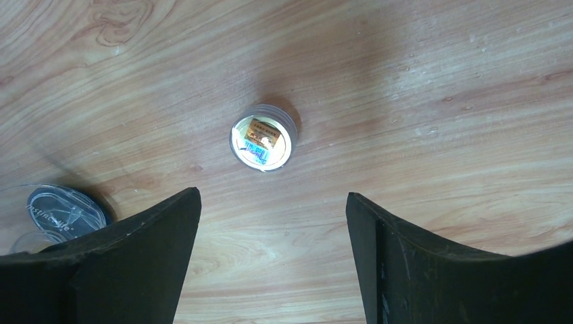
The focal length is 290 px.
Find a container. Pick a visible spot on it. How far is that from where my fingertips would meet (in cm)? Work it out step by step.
Where the fingertips would meet: at (272, 195), depth: about 14.9 cm
Container: at (263, 136), depth: about 16.7 cm
Ahead = object depth - fingertip depth = 16.7 - 14.9 = 1.8 cm
Right of the fingertips: about -0.5 cm
Down from the fingertips: about -3.2 cm
Straight-line distance = sqrt(ahead^2 + right^2 + down^2) = sqrt(1.8^2 + (-0.5)^2 + (-3.2)^2) = 3.7 cm
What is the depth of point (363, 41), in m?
0.146
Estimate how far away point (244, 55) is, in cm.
16.1
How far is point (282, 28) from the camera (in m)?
0.150
